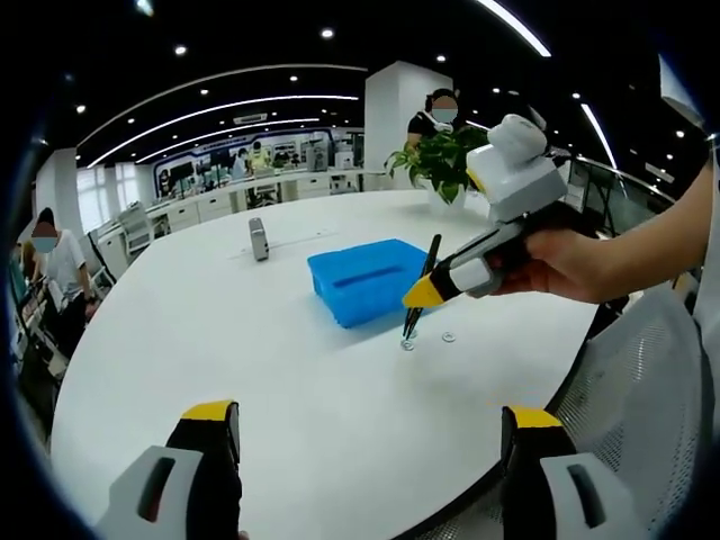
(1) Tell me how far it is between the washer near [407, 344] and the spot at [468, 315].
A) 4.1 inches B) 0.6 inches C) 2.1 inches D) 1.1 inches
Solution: A
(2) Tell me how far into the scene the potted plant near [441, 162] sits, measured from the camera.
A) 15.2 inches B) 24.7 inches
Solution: B
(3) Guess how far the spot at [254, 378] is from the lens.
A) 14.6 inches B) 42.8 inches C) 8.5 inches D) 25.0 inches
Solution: C
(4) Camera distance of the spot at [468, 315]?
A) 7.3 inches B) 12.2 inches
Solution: B
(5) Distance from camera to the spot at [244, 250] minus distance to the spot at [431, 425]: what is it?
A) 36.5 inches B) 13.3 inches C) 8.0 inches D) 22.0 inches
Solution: B
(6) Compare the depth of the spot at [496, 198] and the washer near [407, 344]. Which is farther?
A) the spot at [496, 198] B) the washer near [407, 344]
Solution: B
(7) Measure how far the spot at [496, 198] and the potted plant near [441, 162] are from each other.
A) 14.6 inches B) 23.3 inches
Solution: B
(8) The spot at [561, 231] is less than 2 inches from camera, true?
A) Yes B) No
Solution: B
